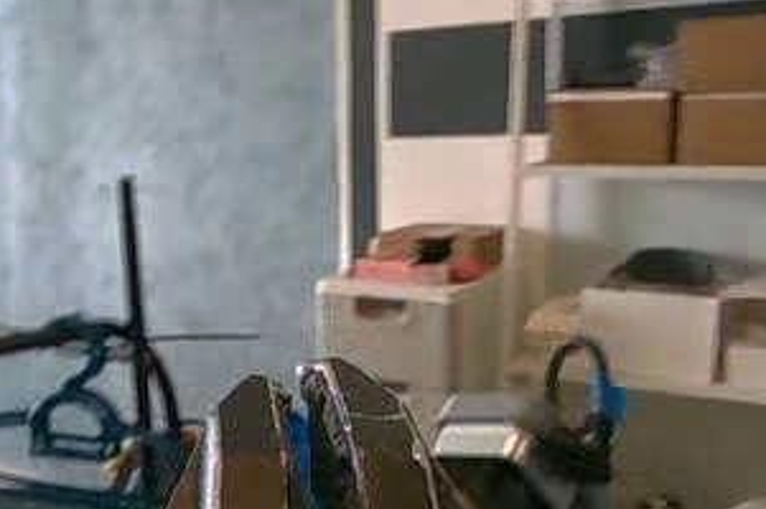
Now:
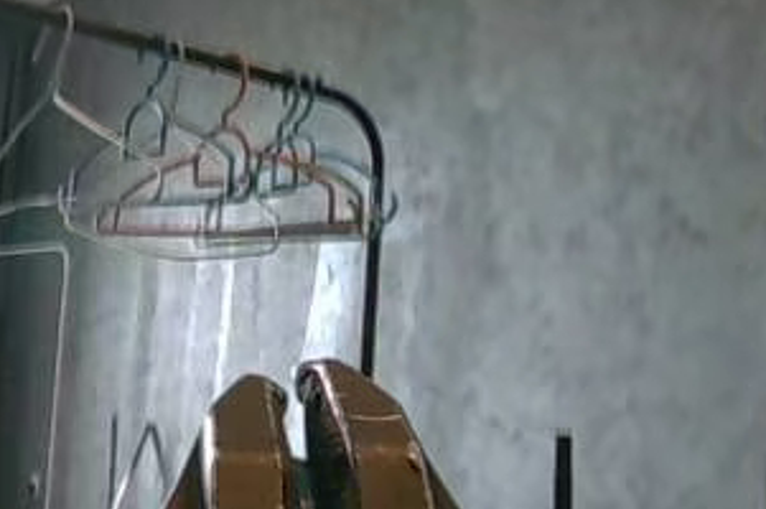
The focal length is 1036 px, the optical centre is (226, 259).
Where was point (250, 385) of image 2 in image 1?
on the gripper
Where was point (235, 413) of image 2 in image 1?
on the gripper
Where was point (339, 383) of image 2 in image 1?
on the gripper
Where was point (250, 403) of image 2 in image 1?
on the gripper
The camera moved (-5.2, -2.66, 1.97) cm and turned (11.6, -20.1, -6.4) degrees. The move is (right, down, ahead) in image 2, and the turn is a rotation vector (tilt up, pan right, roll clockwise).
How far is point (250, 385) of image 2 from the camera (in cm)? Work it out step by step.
In image 1: it moves with the camera, so can't triangulate
Depth by eye ≈ 9.4 cm
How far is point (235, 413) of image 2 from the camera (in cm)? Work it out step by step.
In image 1: it moves with the camera, so can't triangulate
Depth by eye ≈ 8.8 cm
